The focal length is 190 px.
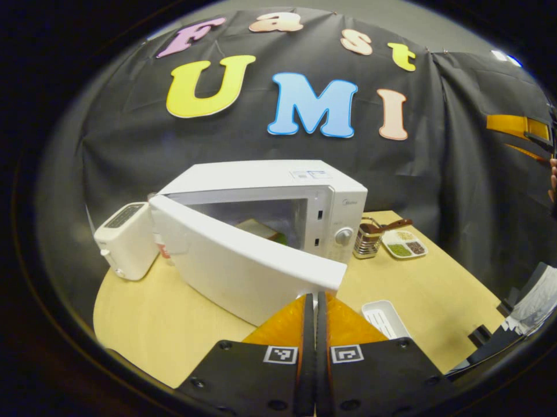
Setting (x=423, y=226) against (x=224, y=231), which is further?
(x=423, y=226)

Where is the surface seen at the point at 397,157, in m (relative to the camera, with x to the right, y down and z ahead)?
(0.554, -0.285, 0.723)

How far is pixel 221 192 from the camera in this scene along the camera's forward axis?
0.332 m

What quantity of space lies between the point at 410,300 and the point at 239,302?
41.3 cm

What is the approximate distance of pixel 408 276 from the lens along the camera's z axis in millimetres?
408

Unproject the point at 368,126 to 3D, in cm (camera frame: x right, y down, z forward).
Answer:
(37.7, -41.8, 67.0)

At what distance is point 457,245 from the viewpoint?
0.629 m

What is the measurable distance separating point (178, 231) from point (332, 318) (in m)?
0.221

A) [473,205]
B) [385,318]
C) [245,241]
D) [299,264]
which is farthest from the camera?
[473,205]

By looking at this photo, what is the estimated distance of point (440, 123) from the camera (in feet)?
2.069

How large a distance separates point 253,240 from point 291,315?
0.303 feet

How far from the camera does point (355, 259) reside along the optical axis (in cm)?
51.3

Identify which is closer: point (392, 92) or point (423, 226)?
point (392, 92)

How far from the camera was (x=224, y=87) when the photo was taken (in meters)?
0.521

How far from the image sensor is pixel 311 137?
0.680 meters

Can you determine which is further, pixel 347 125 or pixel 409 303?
pixel 347 125

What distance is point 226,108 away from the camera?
0.572 m

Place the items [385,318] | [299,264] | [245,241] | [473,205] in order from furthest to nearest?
[473,205] > [385,318] > [245,241] > [299,264]

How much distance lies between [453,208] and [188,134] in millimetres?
1296

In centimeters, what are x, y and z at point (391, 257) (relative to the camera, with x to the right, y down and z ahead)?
(36.0, 18.4, 50.1)

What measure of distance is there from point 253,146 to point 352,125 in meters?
0.420

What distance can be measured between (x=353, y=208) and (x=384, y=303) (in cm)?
26.1

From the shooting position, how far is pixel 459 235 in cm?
62.2
